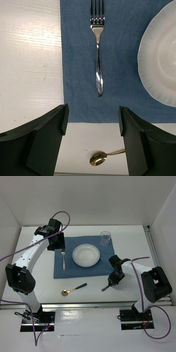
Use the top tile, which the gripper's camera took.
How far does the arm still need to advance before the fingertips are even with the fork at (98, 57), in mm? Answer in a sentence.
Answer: Counting only the direction the gripper points, the fork at (98, 57) is ahead of the jaw tips by 164 mm.
